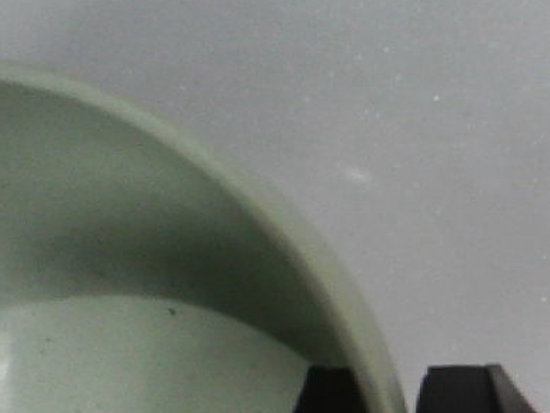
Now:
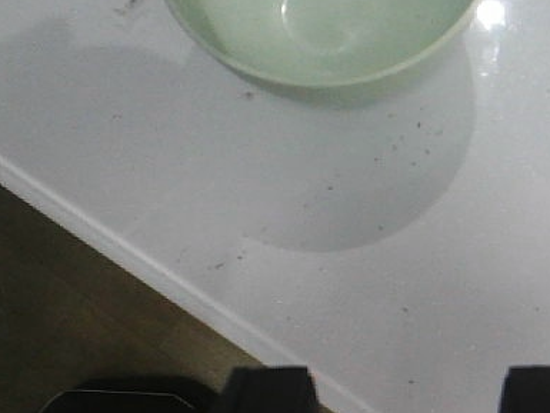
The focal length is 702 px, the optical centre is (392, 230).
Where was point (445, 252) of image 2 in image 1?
out of view
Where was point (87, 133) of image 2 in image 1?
out of view
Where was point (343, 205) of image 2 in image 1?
out of view
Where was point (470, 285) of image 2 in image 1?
out of view
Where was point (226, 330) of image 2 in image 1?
out of view
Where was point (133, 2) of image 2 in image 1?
out of view
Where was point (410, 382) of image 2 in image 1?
out of view
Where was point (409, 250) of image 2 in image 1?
out of view
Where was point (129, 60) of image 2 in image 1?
out of view
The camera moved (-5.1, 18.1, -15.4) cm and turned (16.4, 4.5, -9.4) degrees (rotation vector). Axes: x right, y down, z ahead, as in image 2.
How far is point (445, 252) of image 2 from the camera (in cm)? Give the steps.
In image 1: out of view, so can't triangulate
Depth by eye ≈ 29.7 cm
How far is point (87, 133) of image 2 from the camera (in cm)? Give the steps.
In image 1: out of view, so can't triangulate
Depth by eye ≈ 31.8 cm
